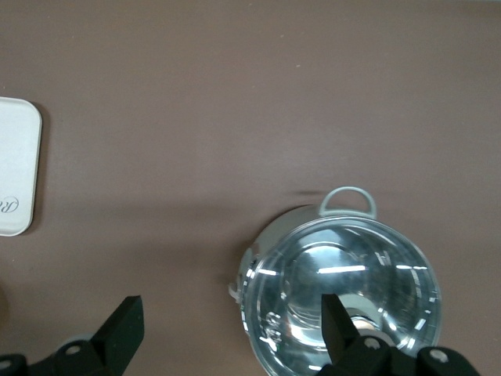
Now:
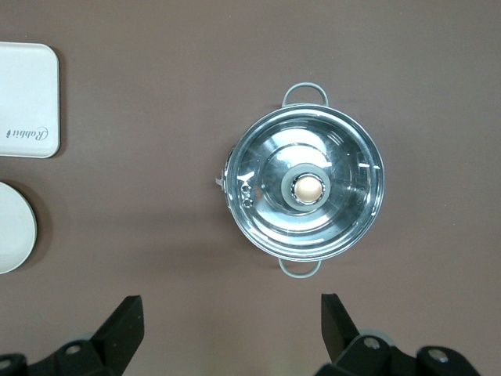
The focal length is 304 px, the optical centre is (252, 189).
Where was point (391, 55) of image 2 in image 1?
[431, 146]
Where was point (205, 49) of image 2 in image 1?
[222, 122]
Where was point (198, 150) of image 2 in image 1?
[204, 237]
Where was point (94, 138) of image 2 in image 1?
[77, 214]
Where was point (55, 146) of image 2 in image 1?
[26, 221]
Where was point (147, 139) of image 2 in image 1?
[143, 221]
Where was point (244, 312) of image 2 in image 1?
out of view
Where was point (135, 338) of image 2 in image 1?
on the gripper
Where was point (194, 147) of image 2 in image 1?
[200, 234]
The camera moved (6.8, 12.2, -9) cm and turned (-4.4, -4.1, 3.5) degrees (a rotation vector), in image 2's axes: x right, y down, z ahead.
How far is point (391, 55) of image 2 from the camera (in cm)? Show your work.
Match in image 1: (431, 146)
Lens distortion: small
Corrected for the turn = (431, 146) rotated by (4.4, 4.1, -3.5) degrees = (461, 107)
Disparity in x = 461 − 391 = 70 px
Pixels from centre = 461 − 252 = 209 px
Depth = (focal length × move right − pixels from centre × move ahead) ÷ disparity = (304 × 6.8 − 209 × (-9)) ÷ 70 = (2067.2 − (-1881)) ÷ 70 = 3948.2 ÷ 70 = 56.4 cm
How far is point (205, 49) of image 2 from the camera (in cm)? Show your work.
Match in image 1: (222, 122)
Lens distortion: small
Corrected for the turn = (222, 122) rotated by (4.4, 4.1, -3.5) degrees = (239, 99)
Disparity in y = 99 − 49 = 50 px
Pixels from centre = 99 − 189 = -90 px
Depth = (focal length × move down − pixels from centre × move ahead) ÷ disparity = (304 × 12.2 − (-90) × (-9)) ÷ 50 = (3708.8 − 810) ÷ 50 = 2898.8 ÷ 50 = 58.0 cm
